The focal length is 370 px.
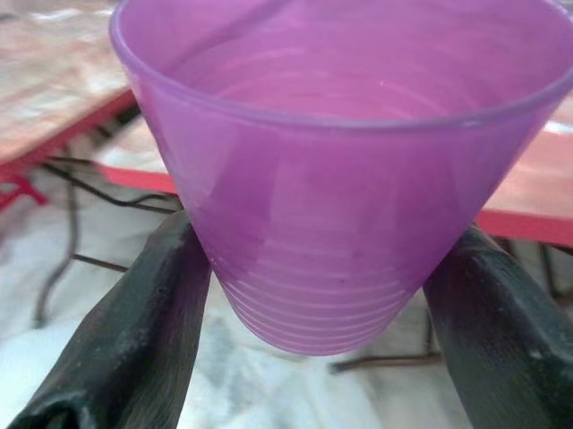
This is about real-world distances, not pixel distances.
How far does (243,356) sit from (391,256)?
0.887 metres

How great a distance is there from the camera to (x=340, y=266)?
0.061 m

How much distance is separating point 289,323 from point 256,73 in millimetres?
59

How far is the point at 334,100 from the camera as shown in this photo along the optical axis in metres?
0.094

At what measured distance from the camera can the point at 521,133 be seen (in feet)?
0.166

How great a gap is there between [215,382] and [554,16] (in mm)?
908

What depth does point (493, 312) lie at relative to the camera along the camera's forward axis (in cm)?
6.1

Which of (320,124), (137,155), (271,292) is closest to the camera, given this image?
(320,124)

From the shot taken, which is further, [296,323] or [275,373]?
[275,373]

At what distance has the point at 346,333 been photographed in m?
0.086

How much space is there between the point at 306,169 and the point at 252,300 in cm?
4.0

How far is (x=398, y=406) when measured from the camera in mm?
751

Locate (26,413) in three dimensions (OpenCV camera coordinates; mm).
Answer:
(-38, 29, 51)

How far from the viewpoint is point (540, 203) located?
18.8cm

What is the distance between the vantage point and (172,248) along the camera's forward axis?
71 millimetres

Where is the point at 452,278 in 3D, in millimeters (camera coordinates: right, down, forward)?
(33, 14, 73)

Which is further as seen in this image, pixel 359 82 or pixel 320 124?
pixel 359 82

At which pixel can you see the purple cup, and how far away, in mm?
[340, 171], 49 mm
